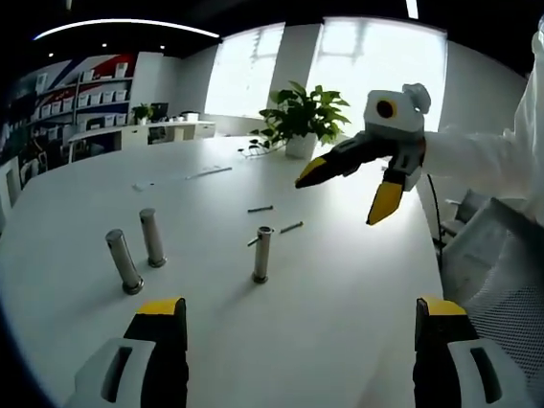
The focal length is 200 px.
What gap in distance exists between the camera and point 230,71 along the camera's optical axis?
330.7 cm

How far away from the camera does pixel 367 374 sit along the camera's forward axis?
0.109m

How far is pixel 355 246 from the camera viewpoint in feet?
0.957

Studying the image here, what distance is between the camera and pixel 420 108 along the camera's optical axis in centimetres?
17.5

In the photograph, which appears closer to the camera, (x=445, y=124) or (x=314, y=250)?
(x=314, y=250)

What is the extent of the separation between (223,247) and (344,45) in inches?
117.20

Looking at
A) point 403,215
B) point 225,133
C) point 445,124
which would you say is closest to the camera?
point 403,215

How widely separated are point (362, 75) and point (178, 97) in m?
4.410

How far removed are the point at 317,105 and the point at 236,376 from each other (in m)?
0.958

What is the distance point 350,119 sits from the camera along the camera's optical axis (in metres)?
2.275

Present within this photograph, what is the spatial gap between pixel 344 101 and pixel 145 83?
530.2cm

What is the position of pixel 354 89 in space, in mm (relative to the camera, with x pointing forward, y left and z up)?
(2121, -1000, 1476)

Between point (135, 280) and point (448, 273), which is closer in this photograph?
point (135, 280)

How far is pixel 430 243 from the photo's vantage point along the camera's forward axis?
0.323 meters

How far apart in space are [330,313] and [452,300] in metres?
0.215

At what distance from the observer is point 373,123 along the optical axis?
0.219 meters

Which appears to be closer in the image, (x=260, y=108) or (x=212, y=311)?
(x=212, y=311)

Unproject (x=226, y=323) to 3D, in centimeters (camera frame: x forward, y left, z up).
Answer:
(15.3, 4.3, -10.4)

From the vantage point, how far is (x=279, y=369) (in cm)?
11.7

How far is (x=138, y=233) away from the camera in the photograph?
247 mm

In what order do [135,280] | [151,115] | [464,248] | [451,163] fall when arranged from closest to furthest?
1. [135,280]
2. [451,163]
3. [464,248]
4. [151,115]

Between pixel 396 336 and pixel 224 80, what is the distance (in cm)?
433.1

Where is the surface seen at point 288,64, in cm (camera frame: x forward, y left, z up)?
(249.1, -18.1, 207.4)
